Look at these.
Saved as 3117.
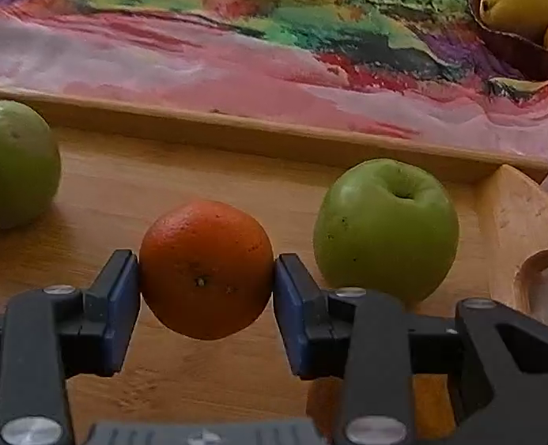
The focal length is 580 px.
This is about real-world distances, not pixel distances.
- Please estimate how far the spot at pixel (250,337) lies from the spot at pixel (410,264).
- 2.5in
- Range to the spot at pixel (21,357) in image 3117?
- 2.9in
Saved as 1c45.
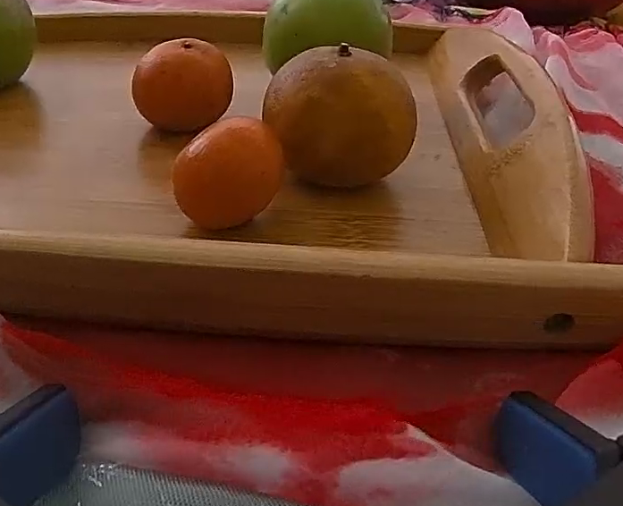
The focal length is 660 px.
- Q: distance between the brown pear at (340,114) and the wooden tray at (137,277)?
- 3.2in
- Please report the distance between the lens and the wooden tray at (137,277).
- 6.2in
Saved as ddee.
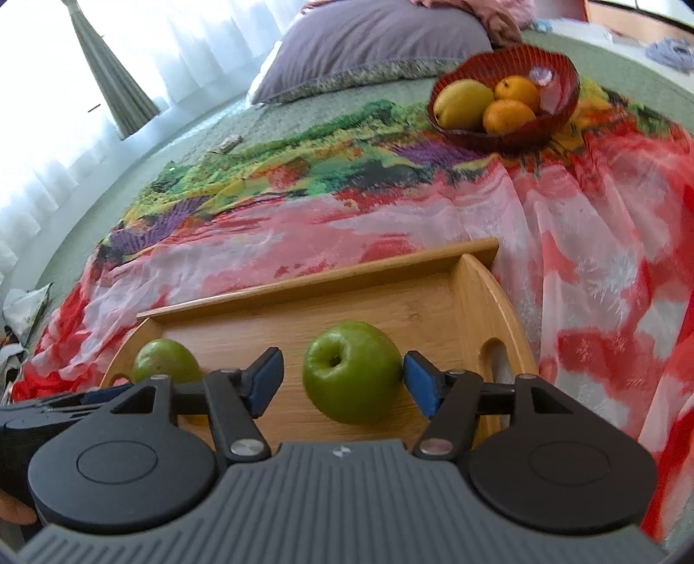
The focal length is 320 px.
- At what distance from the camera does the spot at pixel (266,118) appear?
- 30.5in
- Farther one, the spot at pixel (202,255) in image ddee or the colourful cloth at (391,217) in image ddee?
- the spot at pixel (202,255) in image ddee
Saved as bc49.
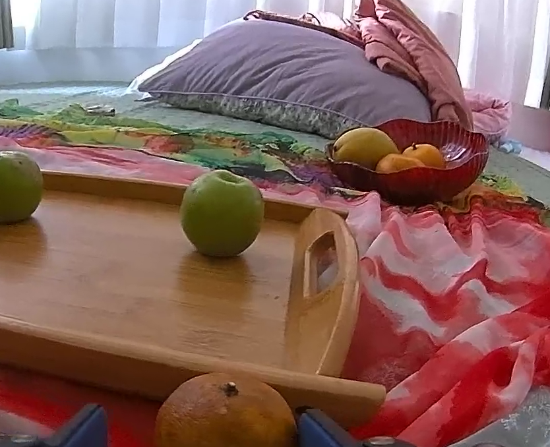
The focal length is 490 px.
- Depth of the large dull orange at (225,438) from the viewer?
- 5.4in
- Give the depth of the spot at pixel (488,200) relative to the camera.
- 21.4in
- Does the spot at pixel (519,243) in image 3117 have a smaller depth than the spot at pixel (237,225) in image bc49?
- yes
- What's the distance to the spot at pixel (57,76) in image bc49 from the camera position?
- 68.2in
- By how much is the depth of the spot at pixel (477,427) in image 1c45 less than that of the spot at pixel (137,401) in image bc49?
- 1.9in
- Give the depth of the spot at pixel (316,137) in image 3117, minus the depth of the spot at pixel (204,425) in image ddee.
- 3.8in
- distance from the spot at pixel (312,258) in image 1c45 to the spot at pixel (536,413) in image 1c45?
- 2.5in
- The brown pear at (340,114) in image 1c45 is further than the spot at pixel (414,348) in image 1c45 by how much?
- 1.3in
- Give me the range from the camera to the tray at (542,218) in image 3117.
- 9.7in
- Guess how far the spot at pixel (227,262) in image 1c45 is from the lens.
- 6.1in
